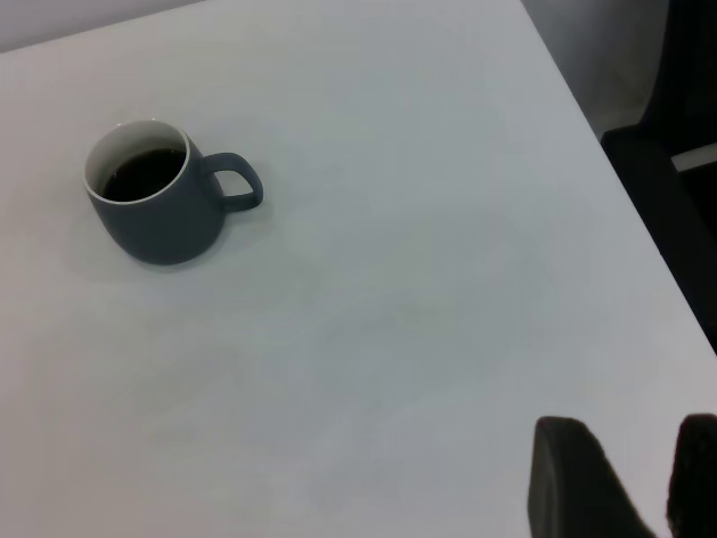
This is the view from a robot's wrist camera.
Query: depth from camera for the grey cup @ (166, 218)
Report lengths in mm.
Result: 514 mm
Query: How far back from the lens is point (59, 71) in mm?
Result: 683 mm
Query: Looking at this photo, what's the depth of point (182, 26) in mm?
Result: 702 mm
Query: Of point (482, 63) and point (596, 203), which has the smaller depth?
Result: point (596, 203)
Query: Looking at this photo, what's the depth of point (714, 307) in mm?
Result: 715 mm
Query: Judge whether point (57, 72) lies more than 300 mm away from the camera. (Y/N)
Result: Y
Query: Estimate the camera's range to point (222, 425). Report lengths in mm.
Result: 491 mm
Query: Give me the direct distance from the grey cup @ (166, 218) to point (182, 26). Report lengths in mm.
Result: 281 mm
